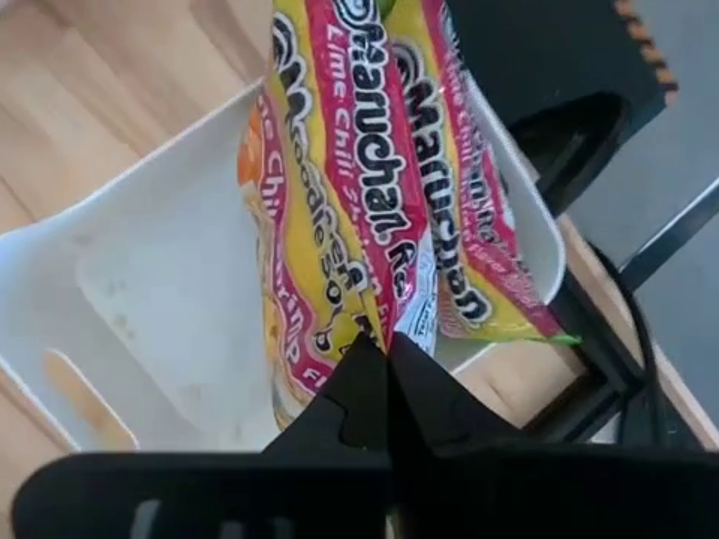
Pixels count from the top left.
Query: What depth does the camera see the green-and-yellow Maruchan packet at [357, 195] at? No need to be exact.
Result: The green-and-yellow Maruchan packet at [357, 195] is at a depth of 11 cm.
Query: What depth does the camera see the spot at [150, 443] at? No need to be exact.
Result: Looking through the camera, the spot at [150, 443] is about 25 cm away.
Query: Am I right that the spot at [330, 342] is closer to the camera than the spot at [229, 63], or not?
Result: Yes
